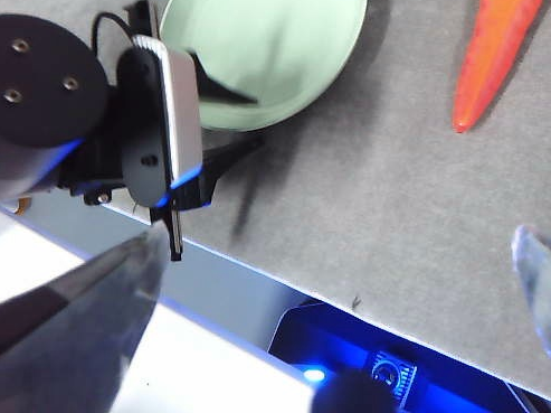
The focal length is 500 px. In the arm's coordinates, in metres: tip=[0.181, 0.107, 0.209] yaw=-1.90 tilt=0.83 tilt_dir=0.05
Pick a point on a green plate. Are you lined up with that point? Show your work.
Green plate: pixel (267, 7)
Where the gripper would land if lowered straight down: (463, 303)
Offset right in the picture ≈ -0.151 m
Offset up in the picture ≈ 0.252 m
Picture right, in the arm's axes = (cos(yaw), sin(yaw)) = (cos(-1.90), sin(-1.90)) = (-0.323, -0.946)
Picture up, in the arm's axes = (-sin(yaw), cos(yaw)) = (0.946, -0.323)
Move = offset right × picture right + offset up × picture up = -0.151 × (-0.323, -0.946) + 0.252 × (0.946, -0.323) = (0.287, 0.061) m
Target = tip + move = (0.181, 0.107) + (0.287, 0.061) = (0.468, 0.168) m
Length of the move = √(0.287² + 0.061²) = 0.293 m
Lined up (within 0.02 m)? 0.293 ≥ 0.02, so no
